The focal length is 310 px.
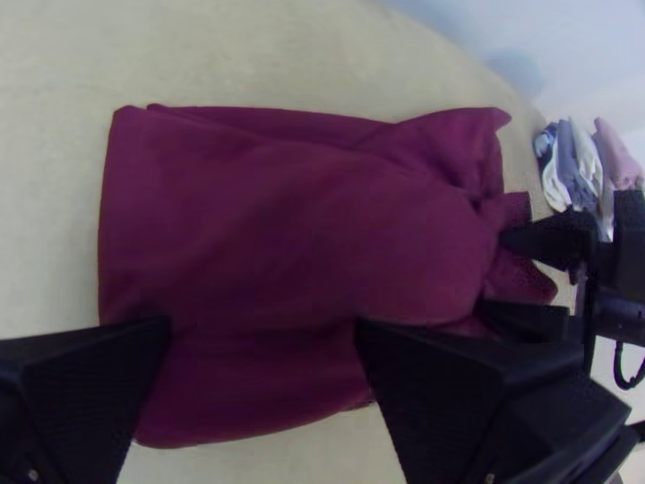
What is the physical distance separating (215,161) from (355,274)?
0.084m

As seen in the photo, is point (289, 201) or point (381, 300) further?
point (381, 300)

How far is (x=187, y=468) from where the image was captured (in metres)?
0.114

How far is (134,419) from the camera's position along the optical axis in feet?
0.222

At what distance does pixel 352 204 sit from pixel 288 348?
0.075 metres

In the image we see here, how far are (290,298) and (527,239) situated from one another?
0.714 ft

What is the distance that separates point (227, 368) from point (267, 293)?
36 mm

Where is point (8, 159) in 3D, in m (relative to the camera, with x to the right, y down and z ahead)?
(-0.145, -0.042, 0.085)

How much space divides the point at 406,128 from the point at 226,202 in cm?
13.5

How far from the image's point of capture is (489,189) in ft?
0.766

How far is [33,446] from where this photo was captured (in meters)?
0.026

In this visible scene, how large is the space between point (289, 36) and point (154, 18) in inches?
3.65

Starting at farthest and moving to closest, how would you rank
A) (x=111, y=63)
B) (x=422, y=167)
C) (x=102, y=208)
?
(x=422, y=167) → (x=111, y=63) → (x=102, y=208)

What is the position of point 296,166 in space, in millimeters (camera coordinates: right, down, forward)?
(-11, -34, 134)

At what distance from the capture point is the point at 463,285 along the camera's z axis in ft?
0.629

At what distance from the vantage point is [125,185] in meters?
0.100

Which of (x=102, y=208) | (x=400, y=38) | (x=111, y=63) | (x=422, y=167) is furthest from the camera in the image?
(x=400, y=38)

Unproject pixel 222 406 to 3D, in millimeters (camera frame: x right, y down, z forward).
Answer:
(-39, 70, 112)

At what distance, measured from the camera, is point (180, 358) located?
0.110m

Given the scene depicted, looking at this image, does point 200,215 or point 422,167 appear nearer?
point 200,215

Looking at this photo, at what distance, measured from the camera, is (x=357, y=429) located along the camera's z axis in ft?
0.556

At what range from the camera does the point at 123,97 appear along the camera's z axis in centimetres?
12.0

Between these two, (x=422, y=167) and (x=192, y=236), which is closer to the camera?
(x=192, y=236)
